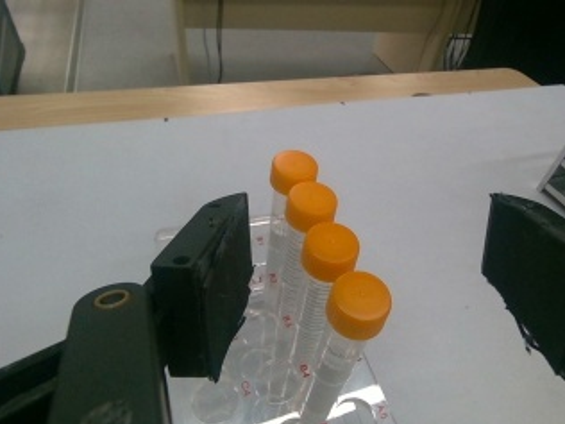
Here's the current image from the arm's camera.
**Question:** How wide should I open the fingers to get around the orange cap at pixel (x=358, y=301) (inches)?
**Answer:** 0.7 inches.

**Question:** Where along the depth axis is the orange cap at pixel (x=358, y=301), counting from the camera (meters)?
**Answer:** 0.125 meters.

